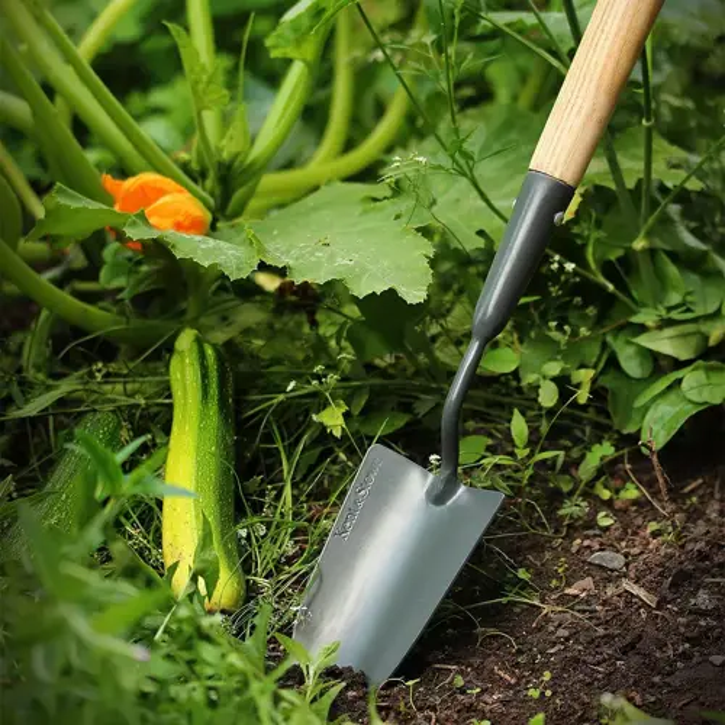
Range to the green stem at column 119, row 112 (cm)? 126.2cm.
Please tell me the depth of the zucchini at column 202, row 471 as seen from the camera. [cm] 112.8cm.
So how far is point column 682, row 353 from the zucchini at column 202, row 471 (cm)? 34.9cm.
